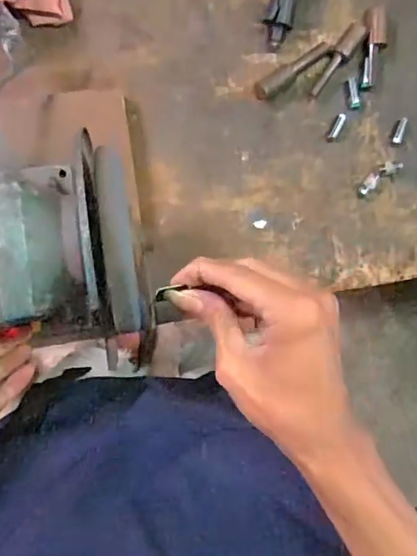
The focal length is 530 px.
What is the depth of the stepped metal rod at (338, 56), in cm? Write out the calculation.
Opposite edges: (363, 23), (310, 95)
Real size ≈ 8.4 cm
Size in the image = sqrt((363 - 310)^2 + (95 - 23)^2) = 89 px
Distance = focal length * real size / size in the image = 530 * 8.4 / 89 = 50.0 cm
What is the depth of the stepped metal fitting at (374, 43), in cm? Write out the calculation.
Opposite edges: (375, 6), (370, 90)
Real size ≈ 8.0 cm
Size in the image = sqrt((375 - 370)^2 + (90 - 6)^2) = 84 px
Distance = focal length * real size / size in the image = 530 * 8.0 / 84 = 50.5 cm
